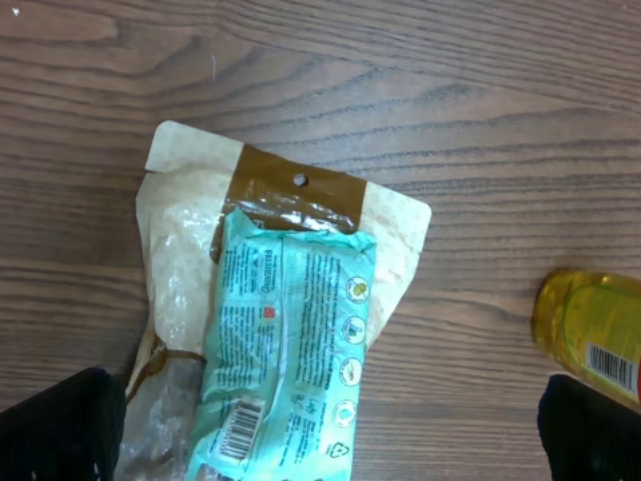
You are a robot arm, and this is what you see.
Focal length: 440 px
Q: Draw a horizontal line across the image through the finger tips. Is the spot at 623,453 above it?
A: no
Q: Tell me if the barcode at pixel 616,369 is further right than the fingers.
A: yes
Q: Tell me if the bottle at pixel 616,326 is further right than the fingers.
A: yes
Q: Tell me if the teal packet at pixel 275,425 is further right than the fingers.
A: no
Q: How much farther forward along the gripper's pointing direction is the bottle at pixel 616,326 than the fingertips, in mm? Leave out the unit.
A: 111
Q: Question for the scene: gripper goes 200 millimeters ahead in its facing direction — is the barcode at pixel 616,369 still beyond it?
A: no
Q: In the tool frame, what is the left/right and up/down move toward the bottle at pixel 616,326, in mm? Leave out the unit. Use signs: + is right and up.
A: [152, -66]
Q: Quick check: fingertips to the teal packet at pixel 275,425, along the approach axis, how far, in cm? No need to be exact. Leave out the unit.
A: 7
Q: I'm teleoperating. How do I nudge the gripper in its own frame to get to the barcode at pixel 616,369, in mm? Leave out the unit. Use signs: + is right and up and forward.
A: [151, -85, 101]
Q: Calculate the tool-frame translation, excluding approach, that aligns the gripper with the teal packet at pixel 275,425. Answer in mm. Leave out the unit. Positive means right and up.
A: [-22, -91]
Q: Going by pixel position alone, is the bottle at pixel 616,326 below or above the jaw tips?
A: above
